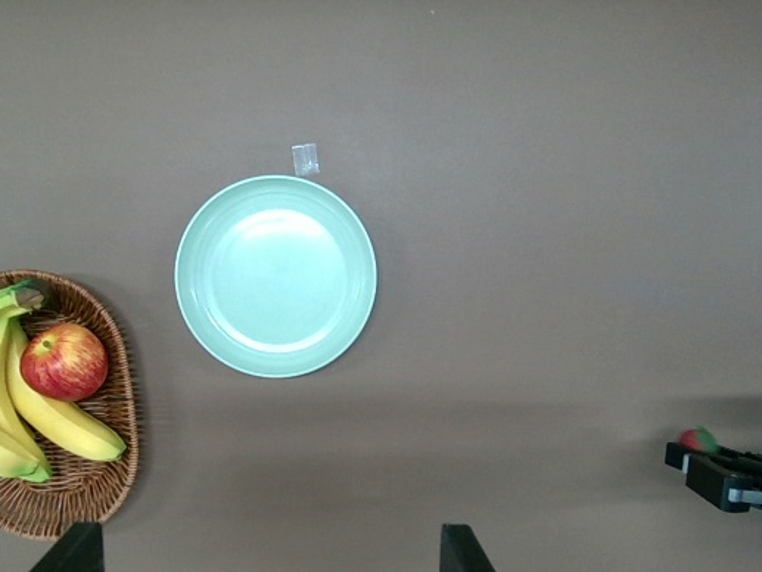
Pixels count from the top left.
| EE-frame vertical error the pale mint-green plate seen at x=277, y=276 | Up: 0.070 m. |
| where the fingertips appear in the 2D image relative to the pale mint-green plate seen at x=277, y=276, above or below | Below. |
